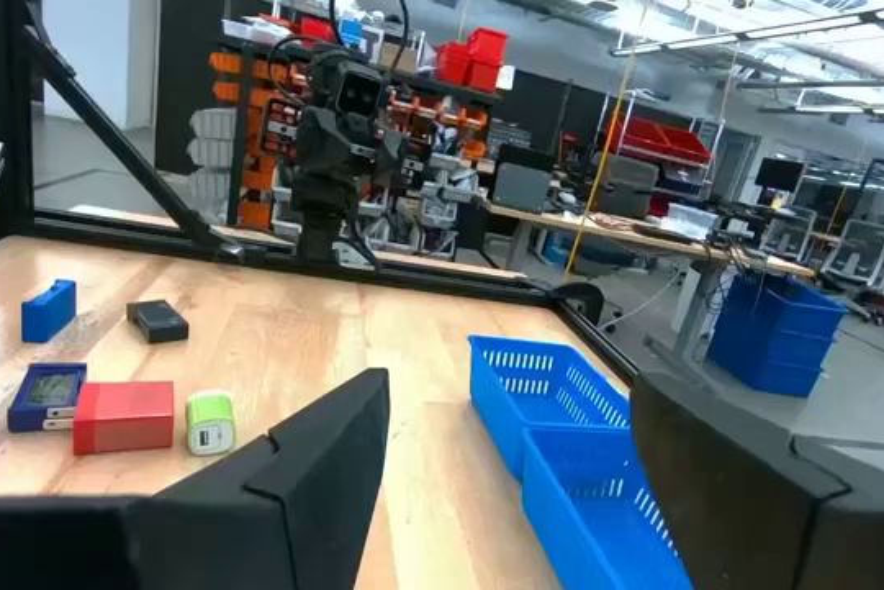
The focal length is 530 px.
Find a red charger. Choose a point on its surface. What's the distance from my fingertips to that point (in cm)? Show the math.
Where the fingertips would meet: pixel (508, 390), depth ≈ 10.9 cm
Red charger: pixel (123, 410), depth ≈ 33.7 cm
Ahead = object depth - fingertip depth = 33.7 - 10.9 = 22.8 cm
Right of the fingertips ≈ -22.4 cm
Down from the fingertips ≈ 5.2 cm
Distance = √(ahead² + right² + down²) = √(22.8² + (-22.4)² + 5.2²) = 32.4 cm
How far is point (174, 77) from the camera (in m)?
3.76
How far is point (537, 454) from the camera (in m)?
0.33
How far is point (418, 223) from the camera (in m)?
2.42
